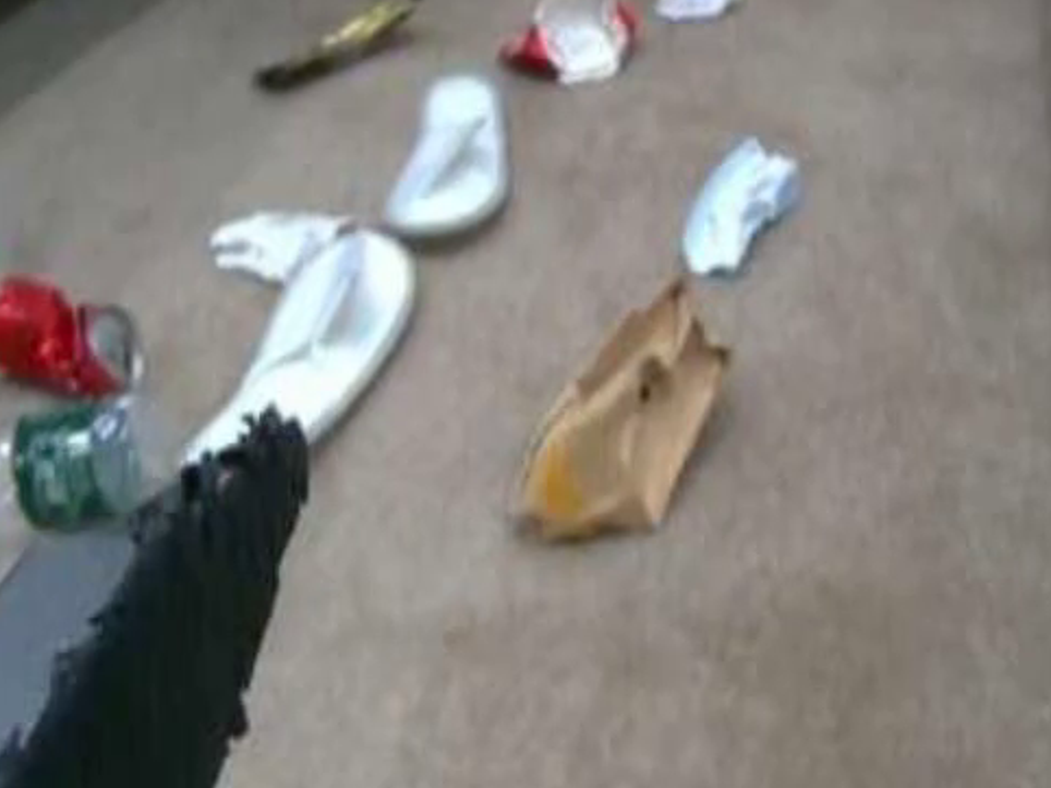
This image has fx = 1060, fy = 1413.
the torn tan paper bag measured width: 3.6 in
real distance the white slipper at (452, 184) to the torn tan paper bag at (611, 446): 14.4 in
